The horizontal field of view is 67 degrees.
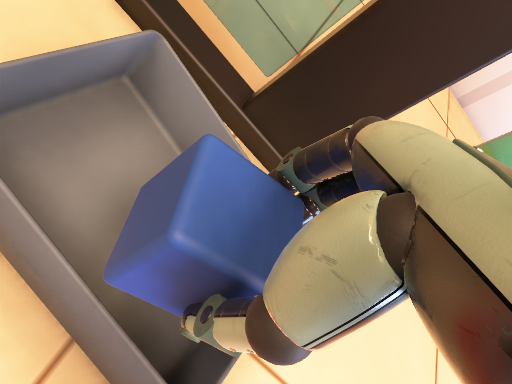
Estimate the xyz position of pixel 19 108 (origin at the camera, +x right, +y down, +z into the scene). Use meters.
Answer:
(-0.126, -0.044, 0.205)

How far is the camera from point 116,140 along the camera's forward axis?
24.1 centimetres

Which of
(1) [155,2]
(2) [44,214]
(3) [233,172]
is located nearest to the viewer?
(3) [233,172]

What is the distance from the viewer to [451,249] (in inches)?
2.44

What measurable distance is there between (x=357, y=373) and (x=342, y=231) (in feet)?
0.940

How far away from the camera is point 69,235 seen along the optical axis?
0.201 meters

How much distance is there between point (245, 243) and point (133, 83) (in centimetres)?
18.7

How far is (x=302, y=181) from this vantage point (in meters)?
0.147

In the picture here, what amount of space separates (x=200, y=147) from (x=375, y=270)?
7.2 cm

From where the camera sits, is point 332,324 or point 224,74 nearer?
point 332,324

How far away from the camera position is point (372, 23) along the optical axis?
0.768 feet

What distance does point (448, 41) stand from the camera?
225 mm

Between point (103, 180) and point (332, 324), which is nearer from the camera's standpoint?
point (332, 324)

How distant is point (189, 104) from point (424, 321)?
0.687ft

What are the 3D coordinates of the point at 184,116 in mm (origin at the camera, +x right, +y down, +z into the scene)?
(-47, -50, 254)

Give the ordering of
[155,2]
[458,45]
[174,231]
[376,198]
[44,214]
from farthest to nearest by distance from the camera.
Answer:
[155,2] → [458,45] → [44,214] → [174,231] → [376,198]

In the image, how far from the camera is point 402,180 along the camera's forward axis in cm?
8.2

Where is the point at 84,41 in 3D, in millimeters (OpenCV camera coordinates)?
(-113, -100, 255)

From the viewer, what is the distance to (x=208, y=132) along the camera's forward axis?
250 mm

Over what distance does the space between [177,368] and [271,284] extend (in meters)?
0.151

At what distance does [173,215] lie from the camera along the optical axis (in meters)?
0.109

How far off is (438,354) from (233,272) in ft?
1.303

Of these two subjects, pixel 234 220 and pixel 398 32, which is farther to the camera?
pixel 398 32
